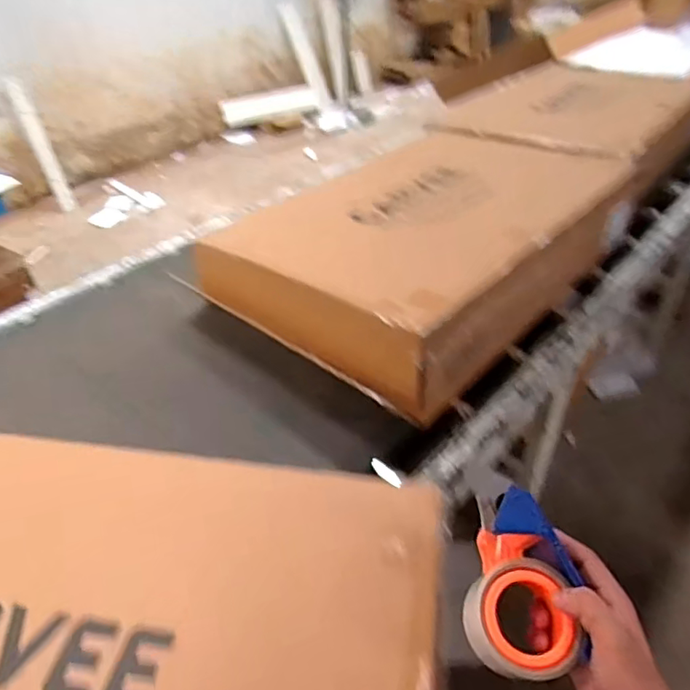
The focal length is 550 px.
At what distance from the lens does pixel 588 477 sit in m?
1.802

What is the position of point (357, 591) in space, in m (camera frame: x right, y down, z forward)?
(0.013, 0.258, 0.579)

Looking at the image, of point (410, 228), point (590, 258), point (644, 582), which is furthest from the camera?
point (644, 582)

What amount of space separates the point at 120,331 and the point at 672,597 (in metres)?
1.672

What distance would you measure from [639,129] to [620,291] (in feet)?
1.730

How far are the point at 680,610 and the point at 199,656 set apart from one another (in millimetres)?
1583

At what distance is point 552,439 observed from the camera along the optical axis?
1328 mm

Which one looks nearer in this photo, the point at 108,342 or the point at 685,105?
the point at 108,342

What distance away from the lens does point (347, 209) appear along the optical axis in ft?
4.063

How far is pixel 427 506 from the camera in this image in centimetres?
67.8

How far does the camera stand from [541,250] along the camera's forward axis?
3.555ft

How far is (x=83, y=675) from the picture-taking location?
0.525 meters

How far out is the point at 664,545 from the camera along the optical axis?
1665 mm

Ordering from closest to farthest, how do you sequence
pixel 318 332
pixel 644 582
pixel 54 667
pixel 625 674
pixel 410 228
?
pixel 625 674, pixel 54 667, pixel 318 332, pixel 410 228, pixel 644 582

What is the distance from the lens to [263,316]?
1.091 meters

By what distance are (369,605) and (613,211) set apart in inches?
42.17

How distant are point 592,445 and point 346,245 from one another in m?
1.380

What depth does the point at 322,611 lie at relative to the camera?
22.21 inches

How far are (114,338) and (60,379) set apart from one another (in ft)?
0.441

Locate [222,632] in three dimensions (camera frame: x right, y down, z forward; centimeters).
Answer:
(-12.2, 28.6, 55.2)

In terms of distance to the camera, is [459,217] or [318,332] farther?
[459,217]

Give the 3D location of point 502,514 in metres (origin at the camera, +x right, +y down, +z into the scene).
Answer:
(0.139, 0.150, 0.490)

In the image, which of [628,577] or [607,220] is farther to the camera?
[628,577]
